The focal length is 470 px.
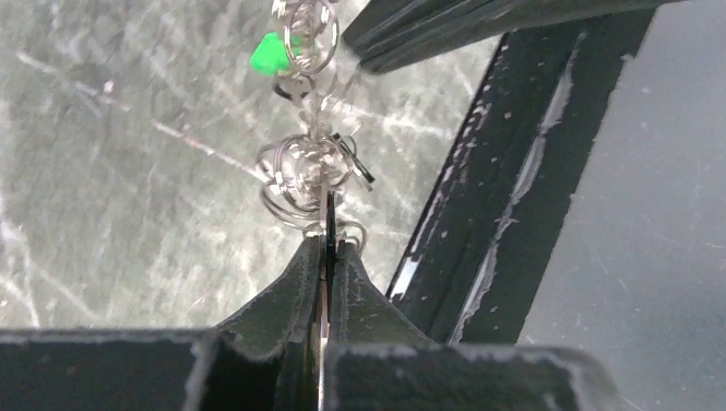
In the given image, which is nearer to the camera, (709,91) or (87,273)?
(87,273)

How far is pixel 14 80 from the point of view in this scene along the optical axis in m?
0.32

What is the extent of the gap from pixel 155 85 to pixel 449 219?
0.25 meters

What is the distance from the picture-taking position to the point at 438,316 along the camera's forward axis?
0.39 meters

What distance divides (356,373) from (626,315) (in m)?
0.47

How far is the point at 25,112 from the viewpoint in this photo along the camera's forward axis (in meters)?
0.32

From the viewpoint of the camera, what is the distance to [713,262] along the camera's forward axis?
1.492 feet

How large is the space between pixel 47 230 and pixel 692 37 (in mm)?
584

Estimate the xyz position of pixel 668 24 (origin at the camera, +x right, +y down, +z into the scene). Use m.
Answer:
(0.292, -0.173, 0.448)

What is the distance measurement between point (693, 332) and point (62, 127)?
0.56 metres

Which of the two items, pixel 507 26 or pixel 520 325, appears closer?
pixel 507 26

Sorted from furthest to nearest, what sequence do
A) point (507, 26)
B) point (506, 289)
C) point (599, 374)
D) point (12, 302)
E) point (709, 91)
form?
point (709, 91) → point (506, 289) → point (12, 302) → point (507, 26) → point (599, 374)

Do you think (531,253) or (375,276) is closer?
(375,276)

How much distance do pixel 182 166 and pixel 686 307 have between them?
1.521 ft

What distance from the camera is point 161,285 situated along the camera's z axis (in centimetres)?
33.7

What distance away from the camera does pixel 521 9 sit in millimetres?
105

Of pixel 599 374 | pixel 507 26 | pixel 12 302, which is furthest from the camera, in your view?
pixel 12 302

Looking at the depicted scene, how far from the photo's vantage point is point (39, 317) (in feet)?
1.04

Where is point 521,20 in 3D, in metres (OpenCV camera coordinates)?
(0.036, -0.043, 0.108)

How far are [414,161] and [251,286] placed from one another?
0.532 feet

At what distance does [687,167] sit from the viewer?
1.474ft

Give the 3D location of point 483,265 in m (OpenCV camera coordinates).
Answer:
(0.099, 0.049, 0.395)

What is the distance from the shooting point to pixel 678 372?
441 millimetres
